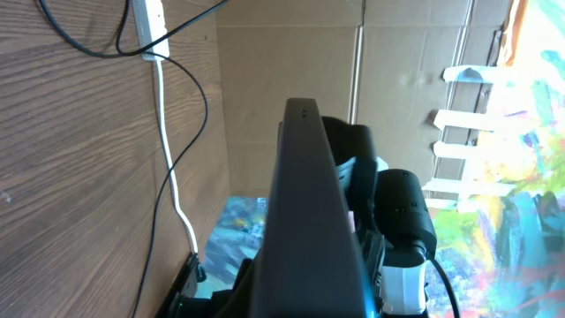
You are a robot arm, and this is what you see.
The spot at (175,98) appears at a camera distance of 61.1 centimetres.
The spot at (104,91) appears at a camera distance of 39.4 centimetres.
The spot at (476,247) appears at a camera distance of 114.8 centimetres.
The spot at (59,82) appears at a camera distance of 32.0 centimetres.
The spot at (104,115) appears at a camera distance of 39.5 centimetres.
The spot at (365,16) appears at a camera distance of 85.0 centimetres.
